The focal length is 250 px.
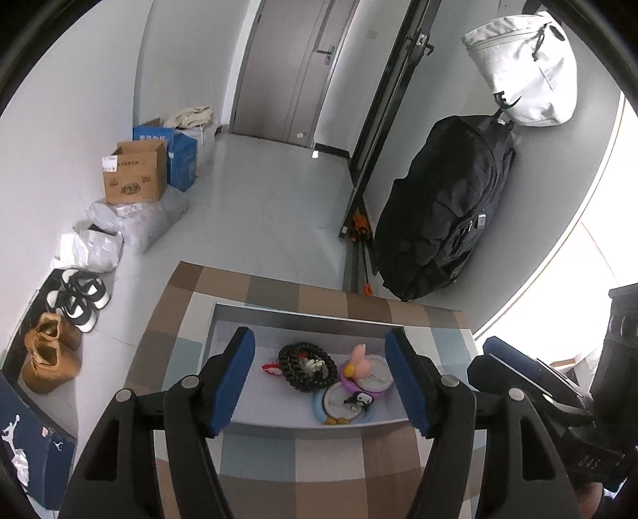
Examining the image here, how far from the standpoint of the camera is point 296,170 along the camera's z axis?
1666mm

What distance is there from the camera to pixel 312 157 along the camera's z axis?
200.6 centimetres

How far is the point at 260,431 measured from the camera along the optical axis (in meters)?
0.145

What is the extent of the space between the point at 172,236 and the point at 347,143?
6.186 feet

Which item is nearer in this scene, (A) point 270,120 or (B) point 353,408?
(B) point 353,408

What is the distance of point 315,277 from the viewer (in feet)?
3.083

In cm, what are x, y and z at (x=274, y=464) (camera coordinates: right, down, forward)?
(-3.6, 15.8, 15.5)

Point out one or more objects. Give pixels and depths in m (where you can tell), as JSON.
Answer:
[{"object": "floor stand cardboard boxes", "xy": [136, 176], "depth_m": 0.691}, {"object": "pink bunny charm", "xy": [359, 359], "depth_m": 0.209}, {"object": "white bag", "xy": [526, 68]}, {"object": "door", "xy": [295, 68], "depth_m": 1.611}, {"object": "grey box", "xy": [304, 318], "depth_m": 0.206}, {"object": "penguin", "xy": [344, 405], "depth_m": 0.205}]

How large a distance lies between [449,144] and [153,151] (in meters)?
0.924

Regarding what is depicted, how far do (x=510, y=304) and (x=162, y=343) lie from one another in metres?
0.545

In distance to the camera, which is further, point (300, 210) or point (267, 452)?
point (300, 210)

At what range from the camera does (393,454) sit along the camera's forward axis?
0.181 m

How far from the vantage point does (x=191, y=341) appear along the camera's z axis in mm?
214

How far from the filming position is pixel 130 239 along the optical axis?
722mm

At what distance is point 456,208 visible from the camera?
0.387 meters

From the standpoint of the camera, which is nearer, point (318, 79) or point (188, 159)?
point (188, 159)

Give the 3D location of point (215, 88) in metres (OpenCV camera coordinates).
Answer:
(-0.832, -1.493, 1.447)

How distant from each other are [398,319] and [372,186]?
110.2 centimetres
